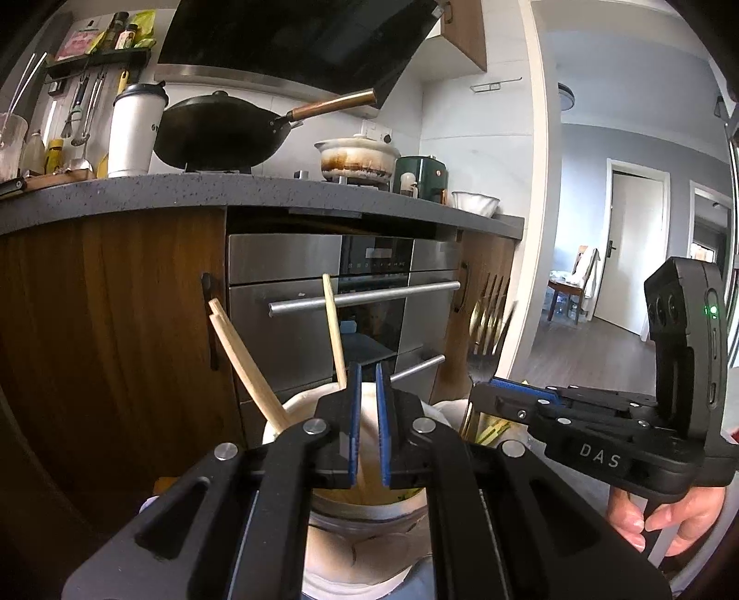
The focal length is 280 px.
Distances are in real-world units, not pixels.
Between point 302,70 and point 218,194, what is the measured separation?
787mm

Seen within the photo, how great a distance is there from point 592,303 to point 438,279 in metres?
3.10

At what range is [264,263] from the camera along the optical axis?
0.41m

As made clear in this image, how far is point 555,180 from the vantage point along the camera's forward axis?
0.93 meters

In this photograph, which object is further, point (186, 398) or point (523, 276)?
point (523, 276)

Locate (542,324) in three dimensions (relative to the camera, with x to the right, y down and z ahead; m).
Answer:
(1.744, 0.215, 2.413)

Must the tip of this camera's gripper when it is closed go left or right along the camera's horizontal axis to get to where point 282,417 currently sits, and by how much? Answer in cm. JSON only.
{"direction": "left", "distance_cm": 3.4}

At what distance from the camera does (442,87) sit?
3.603 feet

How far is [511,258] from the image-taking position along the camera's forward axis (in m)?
1.02

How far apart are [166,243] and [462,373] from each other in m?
1.00

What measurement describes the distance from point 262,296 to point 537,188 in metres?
1.03

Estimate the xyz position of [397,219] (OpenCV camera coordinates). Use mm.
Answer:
(72, -188, 624)

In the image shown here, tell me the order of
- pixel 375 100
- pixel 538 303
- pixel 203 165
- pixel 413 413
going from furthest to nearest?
pixel 538 303 → pixel 203 165 → pixel 375 100 → pixel 413 413

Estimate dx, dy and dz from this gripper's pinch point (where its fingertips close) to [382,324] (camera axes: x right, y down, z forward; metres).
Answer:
(0.037, 0.013, 0.492)

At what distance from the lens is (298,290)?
46.5 cm

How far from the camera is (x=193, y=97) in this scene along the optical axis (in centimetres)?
39.8

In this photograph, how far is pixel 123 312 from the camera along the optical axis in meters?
0.28

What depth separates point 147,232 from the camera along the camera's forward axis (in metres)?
0.28

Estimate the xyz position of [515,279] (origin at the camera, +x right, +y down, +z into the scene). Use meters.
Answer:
(0.601, -0.096, 1.026)

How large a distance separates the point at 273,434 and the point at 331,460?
50 millimetres

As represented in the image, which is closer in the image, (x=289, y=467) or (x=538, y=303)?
(x=289, y=467)

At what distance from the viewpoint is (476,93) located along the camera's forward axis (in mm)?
975

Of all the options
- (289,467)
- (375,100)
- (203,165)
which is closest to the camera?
(289,467)

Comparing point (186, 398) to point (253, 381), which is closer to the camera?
point (253, 381)

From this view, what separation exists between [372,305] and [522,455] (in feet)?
1.73

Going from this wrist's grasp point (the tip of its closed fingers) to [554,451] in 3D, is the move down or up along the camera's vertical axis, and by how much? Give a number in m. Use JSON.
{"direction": "down", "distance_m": 0.030}

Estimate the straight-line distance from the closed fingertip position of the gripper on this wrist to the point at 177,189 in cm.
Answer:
32.2
